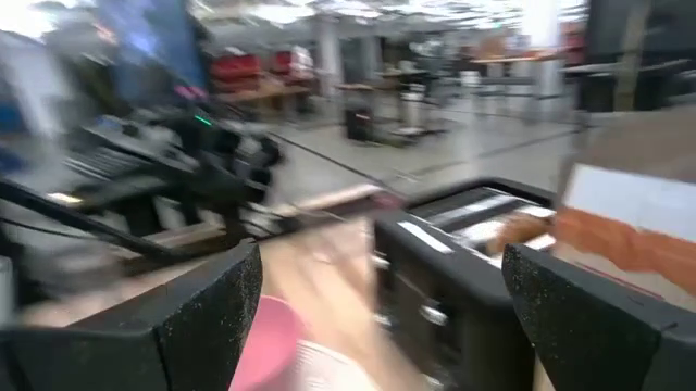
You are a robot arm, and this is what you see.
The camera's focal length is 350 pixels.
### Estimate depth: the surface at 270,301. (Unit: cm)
45.5 cm

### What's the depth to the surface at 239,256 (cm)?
9.5 cm

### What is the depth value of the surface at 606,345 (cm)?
7.0 cm

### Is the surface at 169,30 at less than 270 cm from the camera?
Yes

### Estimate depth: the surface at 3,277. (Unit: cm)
58.2 cm

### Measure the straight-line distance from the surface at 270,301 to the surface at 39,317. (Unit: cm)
45.4 cm

